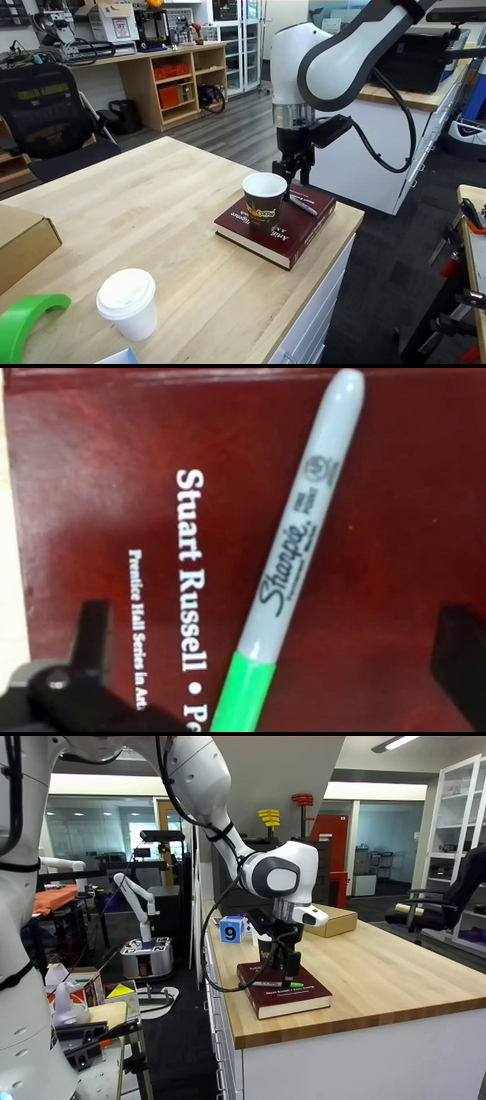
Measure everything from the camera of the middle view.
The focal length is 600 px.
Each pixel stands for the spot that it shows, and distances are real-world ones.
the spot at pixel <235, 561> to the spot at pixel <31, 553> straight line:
63mm
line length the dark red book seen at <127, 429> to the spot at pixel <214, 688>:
88mm
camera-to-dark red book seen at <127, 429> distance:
173mm
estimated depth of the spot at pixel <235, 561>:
188mm
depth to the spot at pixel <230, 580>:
190mm
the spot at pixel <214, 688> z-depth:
197mm
